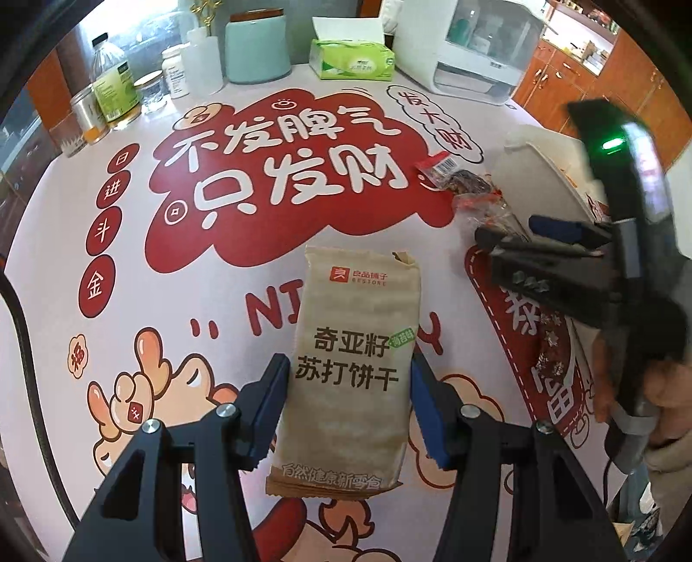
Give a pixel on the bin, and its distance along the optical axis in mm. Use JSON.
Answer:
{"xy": [541, 169], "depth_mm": 185}

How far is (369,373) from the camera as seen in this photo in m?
0.112

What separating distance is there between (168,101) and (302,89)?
0.244 metres

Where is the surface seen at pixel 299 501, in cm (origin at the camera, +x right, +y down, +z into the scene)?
(-2.8, 13.4, 13.1)

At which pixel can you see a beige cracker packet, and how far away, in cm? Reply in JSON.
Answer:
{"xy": [355, 311], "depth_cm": 12.1}

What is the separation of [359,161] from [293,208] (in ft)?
0.305

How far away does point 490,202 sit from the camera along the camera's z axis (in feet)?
0.832

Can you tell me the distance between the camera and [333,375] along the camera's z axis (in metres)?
0.112

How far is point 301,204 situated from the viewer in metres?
0.219

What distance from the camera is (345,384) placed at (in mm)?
110

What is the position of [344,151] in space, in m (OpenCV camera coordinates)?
(0.000, -0.150, 0.255)

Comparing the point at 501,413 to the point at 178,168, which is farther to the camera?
the point at 178,168

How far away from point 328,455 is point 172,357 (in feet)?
0.429

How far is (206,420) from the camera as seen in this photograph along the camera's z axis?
0.069 m

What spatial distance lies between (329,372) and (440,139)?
326mm

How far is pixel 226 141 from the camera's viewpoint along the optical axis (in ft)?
0.818

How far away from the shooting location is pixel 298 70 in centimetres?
35.2

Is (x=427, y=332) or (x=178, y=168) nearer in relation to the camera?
(x=427, y=332)
